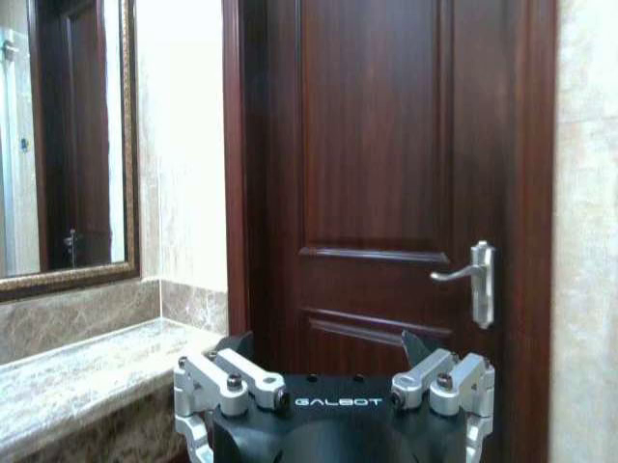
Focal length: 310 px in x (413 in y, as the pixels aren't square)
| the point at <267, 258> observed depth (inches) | 40.9 |
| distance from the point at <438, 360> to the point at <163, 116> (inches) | 49.6 |
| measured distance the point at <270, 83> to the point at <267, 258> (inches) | 16.9 |
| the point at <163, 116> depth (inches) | 46.5 |
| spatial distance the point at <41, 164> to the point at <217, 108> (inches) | 51.0 |
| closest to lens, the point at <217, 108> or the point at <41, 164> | point at <217, 108> |
